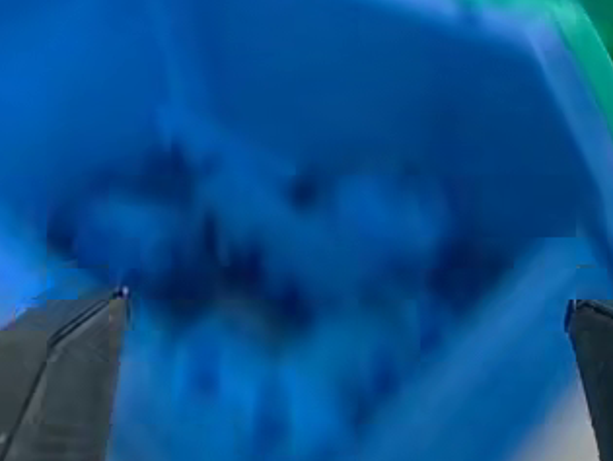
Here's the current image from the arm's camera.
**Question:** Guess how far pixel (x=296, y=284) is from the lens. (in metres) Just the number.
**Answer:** 0.196

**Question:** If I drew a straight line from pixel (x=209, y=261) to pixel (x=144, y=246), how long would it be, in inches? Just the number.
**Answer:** 0.8

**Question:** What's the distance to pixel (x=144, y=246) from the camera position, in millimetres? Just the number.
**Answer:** 213

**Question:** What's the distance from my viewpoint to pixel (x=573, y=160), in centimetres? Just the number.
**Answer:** 16.1

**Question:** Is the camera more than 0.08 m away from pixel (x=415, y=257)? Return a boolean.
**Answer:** true

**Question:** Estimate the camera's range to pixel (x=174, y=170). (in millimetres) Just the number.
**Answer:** 240

